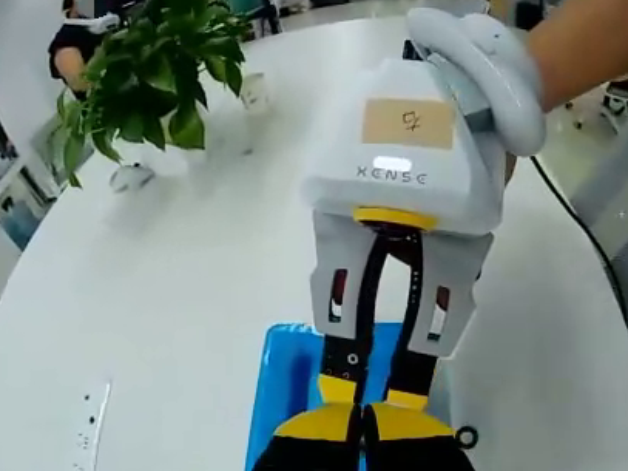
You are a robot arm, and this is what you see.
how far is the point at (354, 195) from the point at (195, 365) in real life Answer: Approx. 28.8 cm
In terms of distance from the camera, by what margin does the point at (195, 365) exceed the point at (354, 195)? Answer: Approx. 20.9 cm
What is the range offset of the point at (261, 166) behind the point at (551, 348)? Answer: Approx. 30.1 cm
